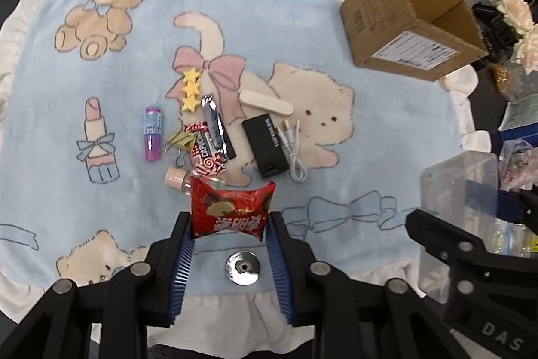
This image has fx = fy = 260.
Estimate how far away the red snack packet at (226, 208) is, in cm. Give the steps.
Actual size ≈ 3.1 cm
Opposite edges: (191, 207), (268, 211)
Size in pixels = √((268 - 191)² + (211 - 207)²) = 77 px
Depth = focal length × actual size / size in pixels = 260 × 3.1 / 77 = 10.5 cm
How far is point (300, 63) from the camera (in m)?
0.291
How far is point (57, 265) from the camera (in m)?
0.210
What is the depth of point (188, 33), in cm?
27.9
